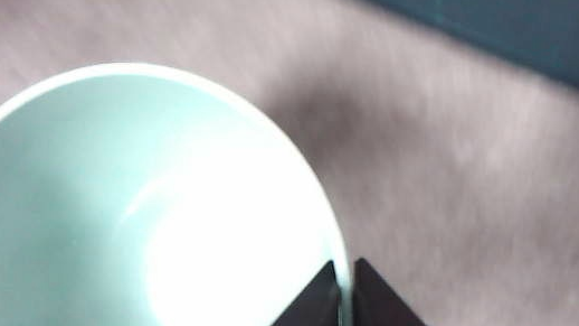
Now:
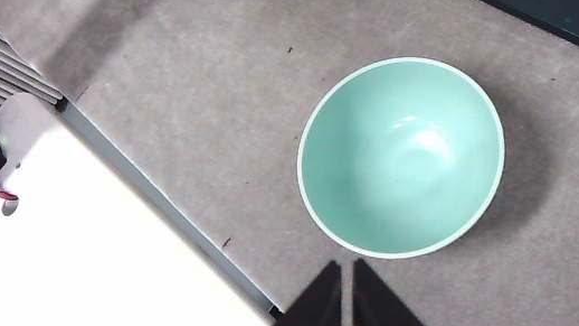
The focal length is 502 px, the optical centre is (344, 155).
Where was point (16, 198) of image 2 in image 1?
out of view
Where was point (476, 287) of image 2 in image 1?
out of view
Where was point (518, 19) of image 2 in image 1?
[363, 2]
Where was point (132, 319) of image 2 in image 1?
out of view
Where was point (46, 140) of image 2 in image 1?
out of view
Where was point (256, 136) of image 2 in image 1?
out of view
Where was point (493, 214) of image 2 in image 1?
out of view
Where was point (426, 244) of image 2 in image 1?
out of view
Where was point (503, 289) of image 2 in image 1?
out of view
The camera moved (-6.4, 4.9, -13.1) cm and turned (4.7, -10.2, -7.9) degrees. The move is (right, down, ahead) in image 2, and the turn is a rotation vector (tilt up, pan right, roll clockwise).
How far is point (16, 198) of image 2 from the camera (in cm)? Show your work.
Match in image 1: out of view, so can't triangulate
Estimated depth ≈ 45.5 cm
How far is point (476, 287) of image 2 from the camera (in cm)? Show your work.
Match in image 1: out of view, so can't triangulate
Estimated depth ≈ 30.0 cm
